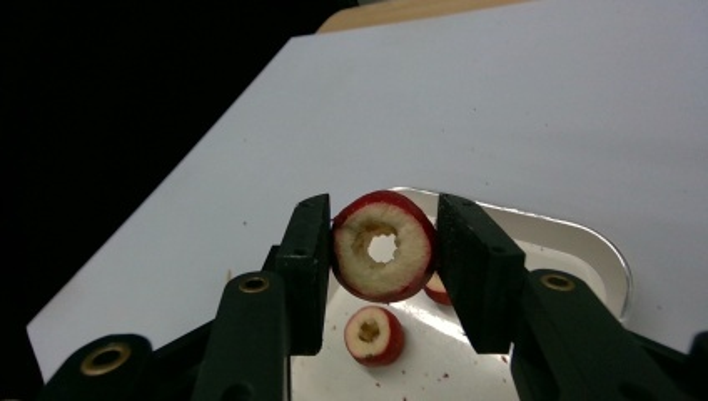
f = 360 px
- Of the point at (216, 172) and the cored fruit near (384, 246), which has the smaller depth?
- The cored fruit near (384, 246) sits closer.
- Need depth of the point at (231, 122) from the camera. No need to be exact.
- I'd say 49 cm.
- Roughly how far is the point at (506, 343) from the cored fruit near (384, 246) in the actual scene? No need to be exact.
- Around 16 cm.
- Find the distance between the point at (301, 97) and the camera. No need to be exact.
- Close to 43 cm.
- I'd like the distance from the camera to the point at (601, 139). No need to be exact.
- Roughly 21 cm.
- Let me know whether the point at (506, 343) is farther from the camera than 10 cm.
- no
